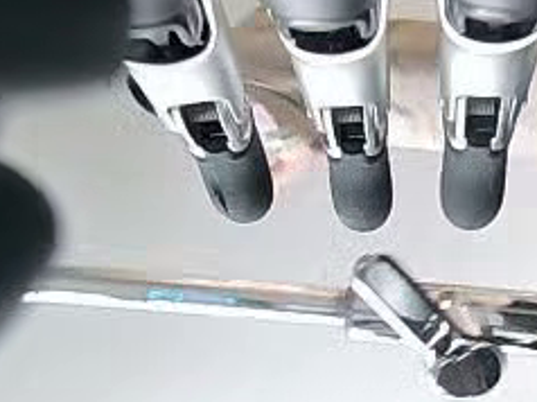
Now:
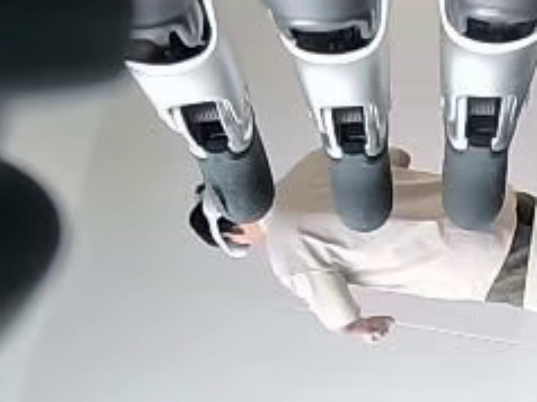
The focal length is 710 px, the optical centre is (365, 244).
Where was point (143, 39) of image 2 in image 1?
on the gripper
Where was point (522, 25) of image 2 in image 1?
on the gripper
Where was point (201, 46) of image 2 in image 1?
on the gripper
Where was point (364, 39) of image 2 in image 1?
on the gripper
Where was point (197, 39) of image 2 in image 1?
on the gripper
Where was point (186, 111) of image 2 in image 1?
on the gripper
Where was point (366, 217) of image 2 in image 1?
on the gripper
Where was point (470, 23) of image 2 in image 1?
on the gripper
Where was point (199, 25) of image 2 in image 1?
on the gripper
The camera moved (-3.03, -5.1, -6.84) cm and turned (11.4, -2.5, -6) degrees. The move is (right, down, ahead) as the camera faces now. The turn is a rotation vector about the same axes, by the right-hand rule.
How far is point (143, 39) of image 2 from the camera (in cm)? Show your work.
In image 1: it moves with the camera, so can't triangulate
Estimated depth ~ 12.1 cm
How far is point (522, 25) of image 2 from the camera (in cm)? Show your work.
In image 1: it moves with the camera, so can't triangulate
Estimated depth ~ 11.7 cm
